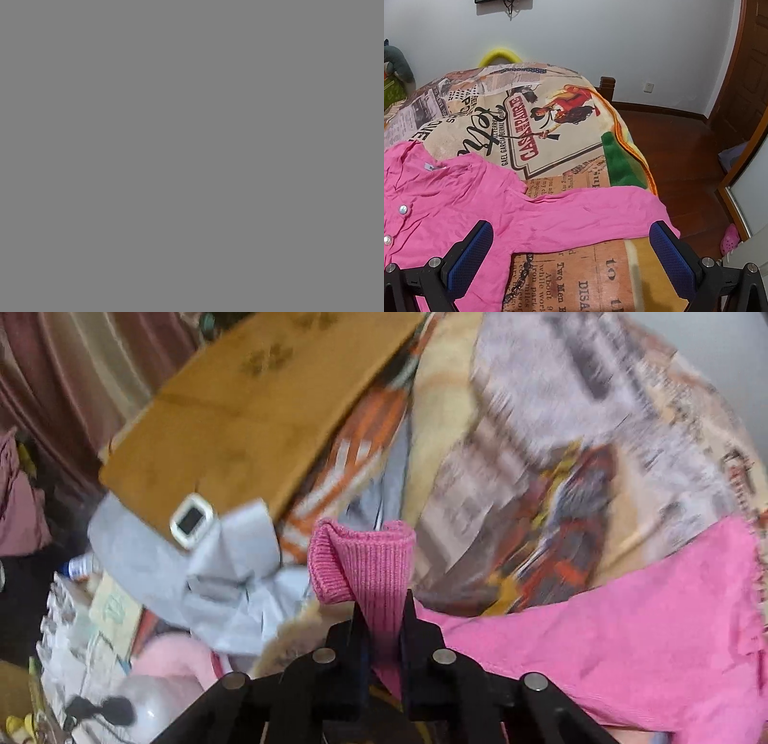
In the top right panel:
### Which is more close to camera, the pink buttoned shirt seen at (427, 201) or the newspaper-print blanket seen at (546, 123)?
A. the pink buttoned shirt
B. the newspaper-print blanket
A

### Depth of the wooden floor seen at (675, 153) from the viewer?
A. 2672 mm
B. 5654 mm
C. 597 mm
D. 1263 mm
D

### Estimate how far from the lens point (588, 254) is.
A. 92 mm
B. 176 mm
B

### Do you think point (620, 66) or point (687, 97) is closer to the camera?
A. point (620, 66)
B. point (687, 97)
A

